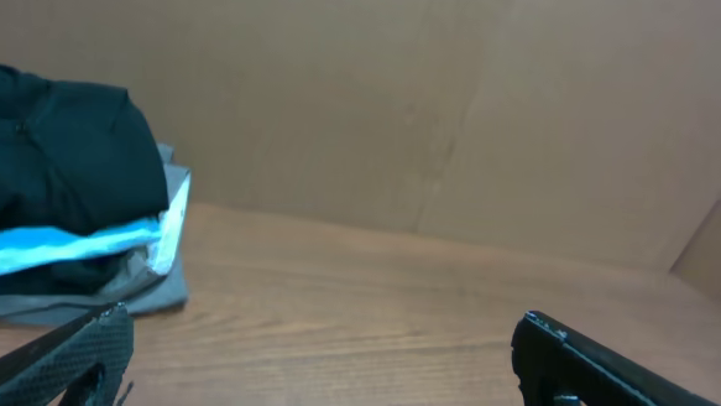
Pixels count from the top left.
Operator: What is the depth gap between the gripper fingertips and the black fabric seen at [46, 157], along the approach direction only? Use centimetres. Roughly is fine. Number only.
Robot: 25
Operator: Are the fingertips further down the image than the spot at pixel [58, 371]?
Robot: no
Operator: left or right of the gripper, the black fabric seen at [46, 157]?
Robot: left
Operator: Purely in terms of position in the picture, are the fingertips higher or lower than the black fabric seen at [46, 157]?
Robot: lower
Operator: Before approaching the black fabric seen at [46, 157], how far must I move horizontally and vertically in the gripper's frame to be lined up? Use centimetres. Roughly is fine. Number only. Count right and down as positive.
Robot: (-24, 6)
